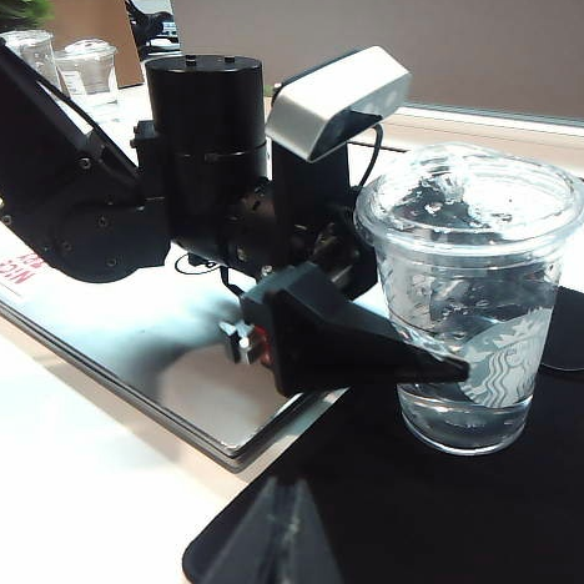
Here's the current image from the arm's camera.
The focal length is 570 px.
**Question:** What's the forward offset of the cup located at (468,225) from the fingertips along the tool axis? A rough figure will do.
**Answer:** about 5 in

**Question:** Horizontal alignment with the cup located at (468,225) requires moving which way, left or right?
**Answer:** right

